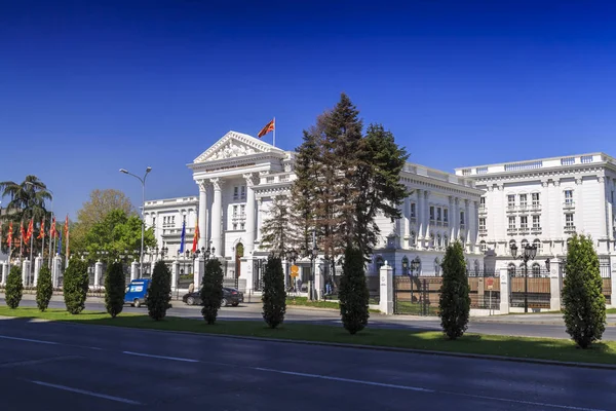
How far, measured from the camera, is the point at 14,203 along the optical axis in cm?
7956

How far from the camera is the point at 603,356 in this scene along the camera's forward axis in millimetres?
15039

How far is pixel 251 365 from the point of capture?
530 inches

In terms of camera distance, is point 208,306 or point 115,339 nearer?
point 115,339

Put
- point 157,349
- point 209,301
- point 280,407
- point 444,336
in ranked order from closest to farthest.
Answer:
point 280,407, point 157,349, point 444,336, point 209,301

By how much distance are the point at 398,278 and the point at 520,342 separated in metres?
29.0

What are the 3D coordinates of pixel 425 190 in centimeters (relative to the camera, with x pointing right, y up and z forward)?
(1398, 177, 7025)

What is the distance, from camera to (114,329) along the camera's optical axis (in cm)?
2291

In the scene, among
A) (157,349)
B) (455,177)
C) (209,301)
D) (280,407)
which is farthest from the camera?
(455,177)

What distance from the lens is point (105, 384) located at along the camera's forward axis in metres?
10.9

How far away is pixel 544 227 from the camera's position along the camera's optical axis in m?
78.4

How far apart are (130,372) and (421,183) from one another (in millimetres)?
60355

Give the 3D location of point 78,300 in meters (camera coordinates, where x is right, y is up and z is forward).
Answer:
(-11.42, -4.72, 29.39)

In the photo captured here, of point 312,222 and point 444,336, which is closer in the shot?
point 444,336

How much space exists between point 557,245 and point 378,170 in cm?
3957

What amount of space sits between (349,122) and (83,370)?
3843 cm

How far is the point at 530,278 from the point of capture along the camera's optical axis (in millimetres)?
45688

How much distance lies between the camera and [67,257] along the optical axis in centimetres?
6706

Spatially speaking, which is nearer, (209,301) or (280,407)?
(280,407)

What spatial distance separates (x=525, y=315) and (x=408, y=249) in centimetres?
2782

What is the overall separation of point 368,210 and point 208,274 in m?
32.0

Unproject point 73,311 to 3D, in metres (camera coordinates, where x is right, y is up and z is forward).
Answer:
(-11.78, -5.33, 29.66)

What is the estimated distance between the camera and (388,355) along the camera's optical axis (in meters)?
15.9
